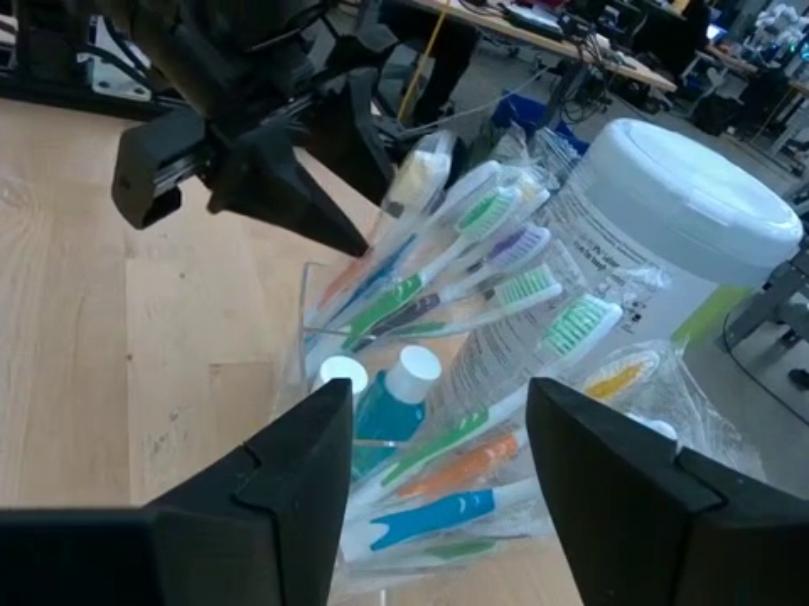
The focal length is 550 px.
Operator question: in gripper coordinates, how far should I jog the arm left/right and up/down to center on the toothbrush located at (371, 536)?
Left: 1.7 centimetres, down: 10.1 centimetres.
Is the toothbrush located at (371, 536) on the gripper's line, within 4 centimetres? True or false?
False.
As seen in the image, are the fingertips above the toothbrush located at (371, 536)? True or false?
True.
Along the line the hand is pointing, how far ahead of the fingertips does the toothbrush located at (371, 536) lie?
7.0 centimetres.
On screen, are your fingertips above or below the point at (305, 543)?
Above.
